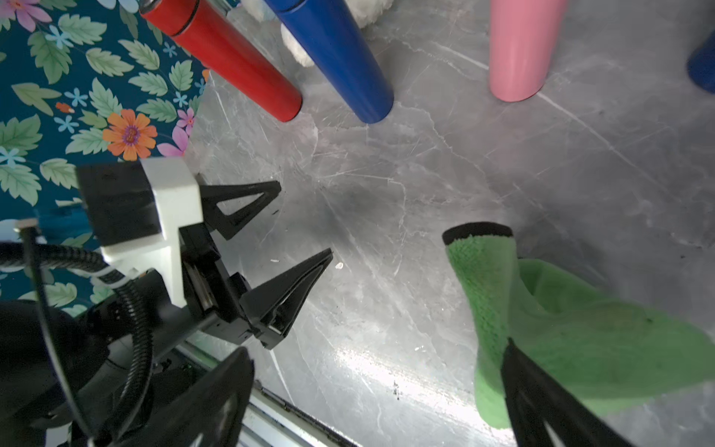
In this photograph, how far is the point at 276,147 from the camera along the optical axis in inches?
18.60

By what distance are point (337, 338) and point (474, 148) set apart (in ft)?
0.985

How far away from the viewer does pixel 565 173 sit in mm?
278

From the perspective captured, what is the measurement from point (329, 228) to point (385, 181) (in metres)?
0.109

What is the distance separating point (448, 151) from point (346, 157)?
15.7 cm

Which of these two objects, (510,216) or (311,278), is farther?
(510,216)

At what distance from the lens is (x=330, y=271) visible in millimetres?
373

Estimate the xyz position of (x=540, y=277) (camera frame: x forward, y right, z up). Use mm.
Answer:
(251, 171, -56)

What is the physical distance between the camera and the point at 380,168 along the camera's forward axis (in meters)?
0.374

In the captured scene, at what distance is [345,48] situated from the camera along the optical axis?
26.7 centimetres

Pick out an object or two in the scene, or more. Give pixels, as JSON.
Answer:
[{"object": "cloth", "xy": [600, 340]}]

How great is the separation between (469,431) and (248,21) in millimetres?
831

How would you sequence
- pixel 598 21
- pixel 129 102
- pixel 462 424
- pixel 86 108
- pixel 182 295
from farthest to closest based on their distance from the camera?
pixel 129 102, pixel 86 108, pixel 598 21, pixel 462 424, pixel 182 295

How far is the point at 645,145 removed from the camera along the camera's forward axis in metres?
0.254

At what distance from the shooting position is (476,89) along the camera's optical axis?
1.108ft

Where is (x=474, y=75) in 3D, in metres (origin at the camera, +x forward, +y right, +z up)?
(0.342, 0.144, 0.180)

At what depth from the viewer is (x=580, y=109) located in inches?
11.17

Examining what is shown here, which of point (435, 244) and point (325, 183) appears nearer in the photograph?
point (435, 244)
